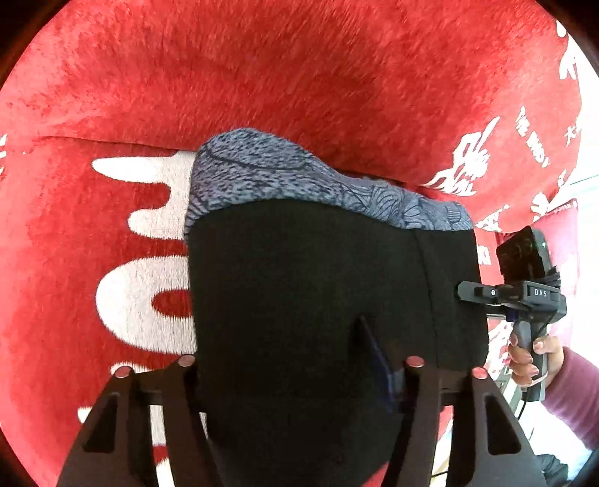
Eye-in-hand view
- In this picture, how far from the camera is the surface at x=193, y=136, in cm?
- 16.8 centimetres
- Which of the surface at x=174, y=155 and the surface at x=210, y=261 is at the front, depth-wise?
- The surface at x=210, y=261
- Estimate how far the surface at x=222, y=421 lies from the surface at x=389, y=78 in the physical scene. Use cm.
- 25.2 centimetres
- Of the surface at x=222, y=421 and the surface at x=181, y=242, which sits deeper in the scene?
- The surface at x=181, y=242
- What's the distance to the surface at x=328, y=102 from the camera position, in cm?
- 16.2 centimetres
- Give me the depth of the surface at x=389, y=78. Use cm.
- 14.4 centimetres
